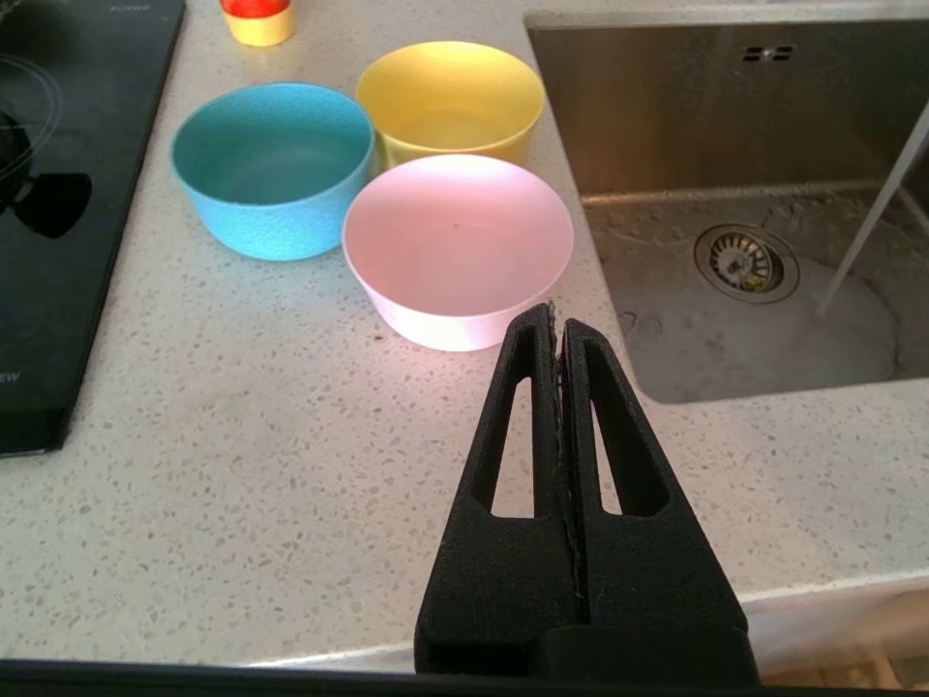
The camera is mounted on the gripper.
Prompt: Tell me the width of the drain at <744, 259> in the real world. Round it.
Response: about 12 centimeters

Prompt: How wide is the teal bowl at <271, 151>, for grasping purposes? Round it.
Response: about 11 centimeters

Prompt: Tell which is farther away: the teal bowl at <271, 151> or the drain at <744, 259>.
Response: the drain

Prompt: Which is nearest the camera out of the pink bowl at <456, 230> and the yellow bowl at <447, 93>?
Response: the pink bowl

